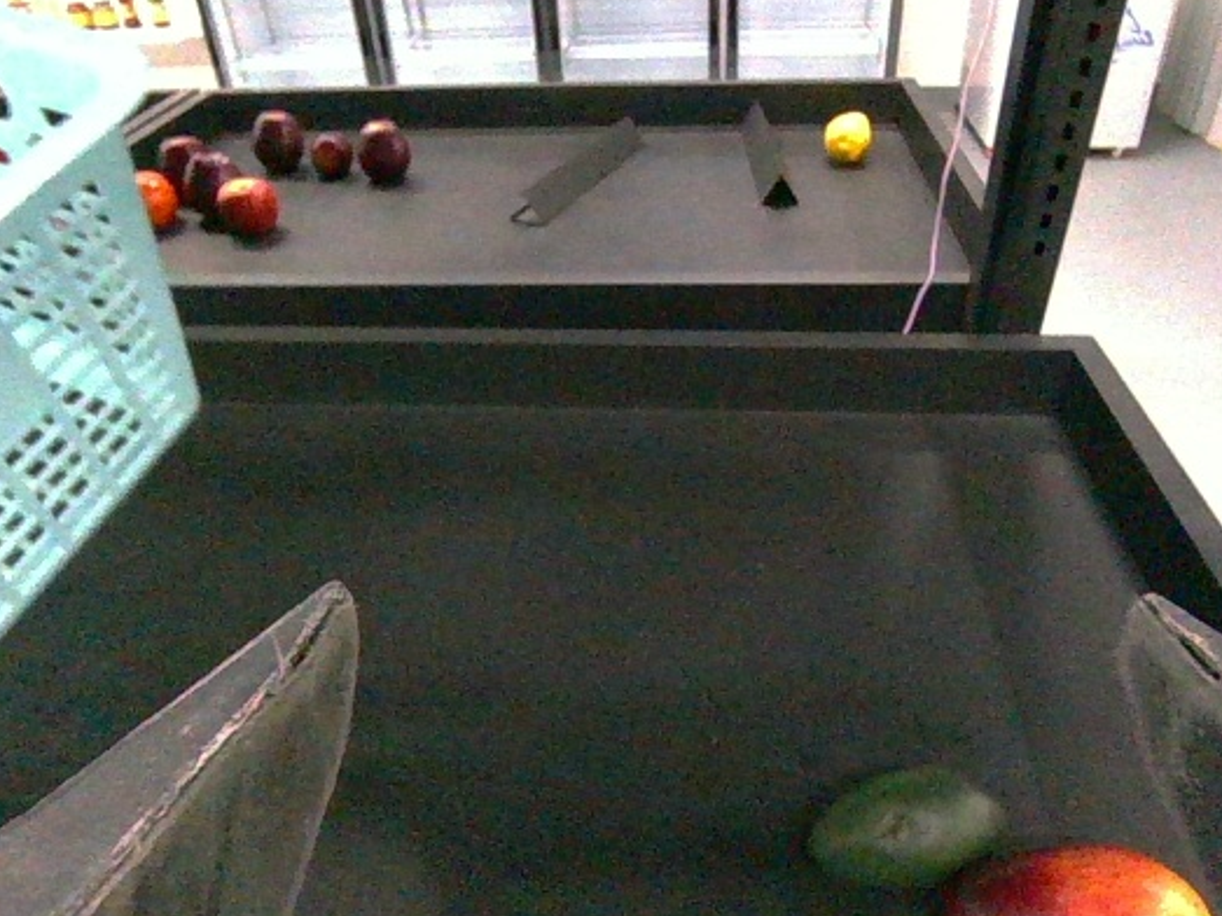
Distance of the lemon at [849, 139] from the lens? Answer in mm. 1380 mm
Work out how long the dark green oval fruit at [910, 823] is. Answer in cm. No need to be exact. 9 cm
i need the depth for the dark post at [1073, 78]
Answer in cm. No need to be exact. 71 cm
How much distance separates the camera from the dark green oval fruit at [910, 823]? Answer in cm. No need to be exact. 47 cm
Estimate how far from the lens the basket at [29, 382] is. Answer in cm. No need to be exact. 34 cm
